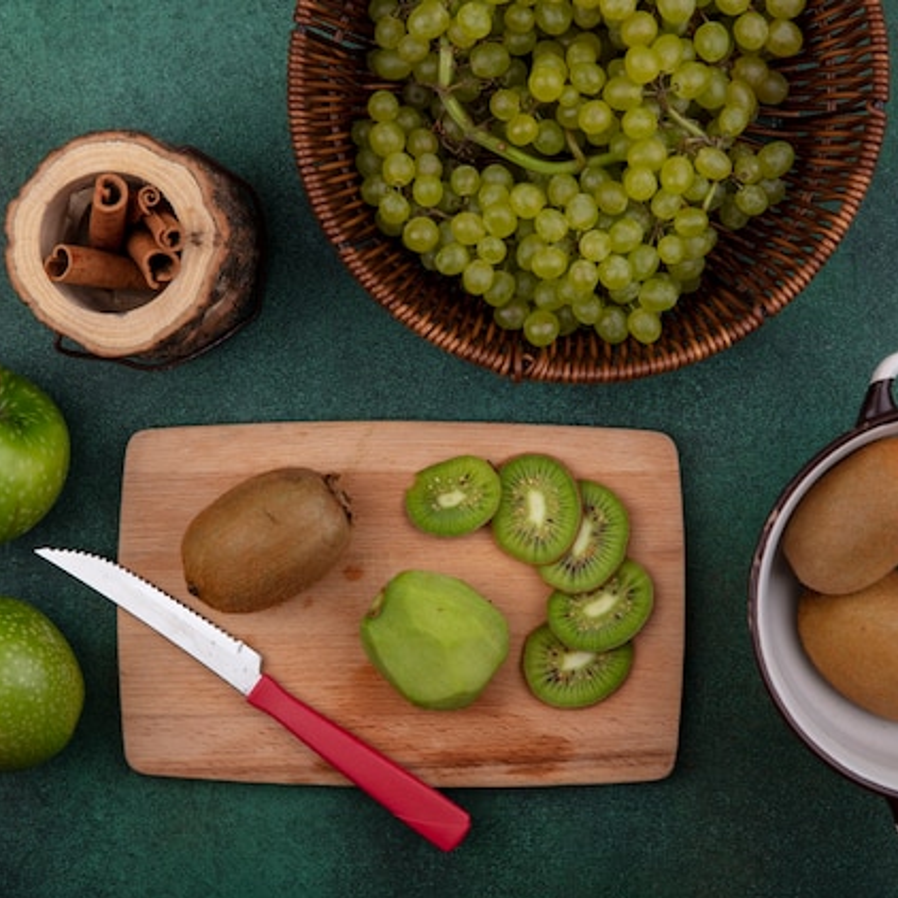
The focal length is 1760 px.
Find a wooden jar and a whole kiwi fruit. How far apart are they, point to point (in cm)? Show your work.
Wooden jar: at (139, 309), depth ≈ 66.6 cm
Whole kiwi fruit: at (267, 539), depth ≈ 68.9 cm
Offset in the image plane ≈ 9.9 cm
Depth offset = 68.9 − 66.6 = 2.3 cm
Distance = √(offset in the image plane² + depth offset²) = √(9.9² + 2.3²) = 10.2 cm
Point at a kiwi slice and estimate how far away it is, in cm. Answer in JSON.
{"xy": [592, 543], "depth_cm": 73.1}
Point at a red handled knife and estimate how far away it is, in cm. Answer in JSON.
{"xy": [271, 699], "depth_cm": 72.3}
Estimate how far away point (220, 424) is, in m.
0.754
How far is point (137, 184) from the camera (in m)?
0.680
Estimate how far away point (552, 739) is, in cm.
73.8
